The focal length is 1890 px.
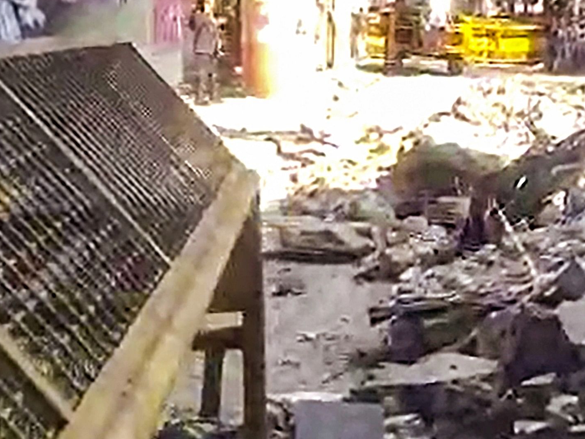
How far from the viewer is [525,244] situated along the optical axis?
464 inches

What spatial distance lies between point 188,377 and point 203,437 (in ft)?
5.02

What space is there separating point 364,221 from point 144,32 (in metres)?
2.30

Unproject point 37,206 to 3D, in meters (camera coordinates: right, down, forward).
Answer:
(-0.46, -0.03, 3.46)

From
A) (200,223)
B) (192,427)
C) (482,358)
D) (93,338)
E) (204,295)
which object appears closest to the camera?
(93,338)

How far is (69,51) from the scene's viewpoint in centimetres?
491

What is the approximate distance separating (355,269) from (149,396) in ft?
29.3

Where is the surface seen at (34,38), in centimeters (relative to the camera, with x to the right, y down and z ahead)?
(-86, -61, 637)

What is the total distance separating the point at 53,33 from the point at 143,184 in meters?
6.65

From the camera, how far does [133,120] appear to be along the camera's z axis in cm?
492

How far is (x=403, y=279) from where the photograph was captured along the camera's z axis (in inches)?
439

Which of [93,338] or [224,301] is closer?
[93,338]

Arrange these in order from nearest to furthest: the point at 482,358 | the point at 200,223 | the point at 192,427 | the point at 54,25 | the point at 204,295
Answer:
the point at 204,295 < the point at 200,223 < the point at 192,427 < the point at 482,358 < the point at 54,25

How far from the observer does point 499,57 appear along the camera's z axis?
108 feet

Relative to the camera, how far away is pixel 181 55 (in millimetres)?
13528

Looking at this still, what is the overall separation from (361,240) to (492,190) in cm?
108

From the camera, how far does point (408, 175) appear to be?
13.9m

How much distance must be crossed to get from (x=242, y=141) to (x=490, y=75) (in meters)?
12.0

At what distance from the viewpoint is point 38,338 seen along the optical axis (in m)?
2.87

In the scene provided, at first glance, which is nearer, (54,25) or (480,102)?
(54,25)

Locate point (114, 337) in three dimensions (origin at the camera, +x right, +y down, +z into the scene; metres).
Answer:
(-0.28, 0.19, 3.04)

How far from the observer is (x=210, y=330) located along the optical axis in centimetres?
519

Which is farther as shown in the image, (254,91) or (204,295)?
(254,91)
